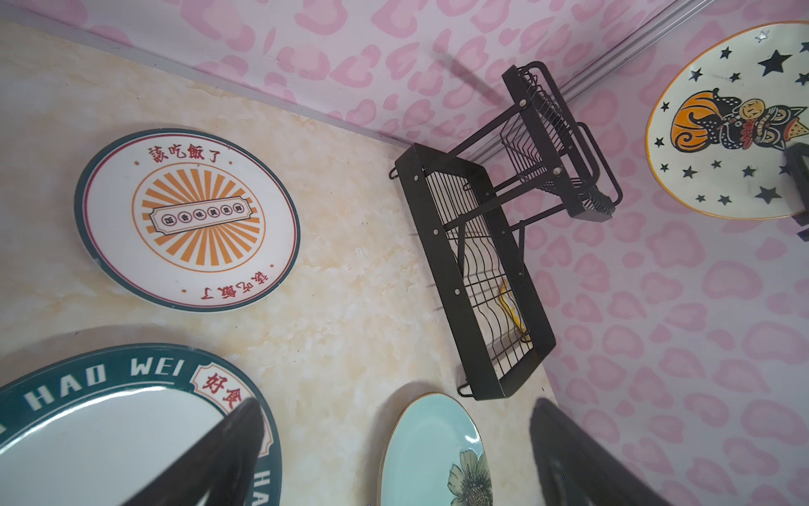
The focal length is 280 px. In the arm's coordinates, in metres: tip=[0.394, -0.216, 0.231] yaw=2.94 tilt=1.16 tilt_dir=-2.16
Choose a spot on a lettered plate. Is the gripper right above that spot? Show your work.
Lettered plate: at (102, 417)
Spot straight below the gripper: (215, 433)
Error right in the image ≈ -0.074 m
Error up in the image ≈ 0.007 m
Image right, in the arm's axes = (cos(yaw), sin(yaw)) = (cos(2.94), sin(2.94)) = (-0.980, 0.200)
Image up, in the arm's axes = (-sin(yaw), cos(yaw)) = (-0.200, -0.980)
Move = error right · image right + error up · image up = -0.074 · (-0.980, 0.200) + 0.007 · (-0.200, -0.980) = (0.071, -0.022) m
Target = tip + move = (0.394, -0.216) + (0.071, -0.022) = (0.465, -0.238) m
Distance to move = √(0.071² + (-0.022)²) = 0.074 m
Lined up (within 0.02 m)? 0.074 ≥ 0.02, so no
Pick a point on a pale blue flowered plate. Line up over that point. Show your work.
Pale blue flowered plate: at (434, 471)
Spot straight below the gripper: (215, 433)
Error right in the image ≈ 0.263 m
Error up in the image ≈ -0.039 m
Image right, in the arm's axes = (cos(yaw), sin(yaw)) = (cos(2.94), sin(2.94)) = (-0.980, 0.200)
Image up, in the arm's axes = (-sin(yaw), cos(yaw)) = (-0.200, -0.980)
Move = error right · image right + error up · image up = 0.263 · (-0.980, 0.200) + (-0.039) · (-0.200, -0.980) = (-0.250, 0.091) m
Target = tip + move = (0.394, -0.216) + (-0.250, 0.091) = (0.144, -0.125) m
Distance to move = √((-0.250)² + 0.091²) = 0.266 m
Lined up to begin with (within 0.02 m)? 0.266 ≥ 0.02, so no
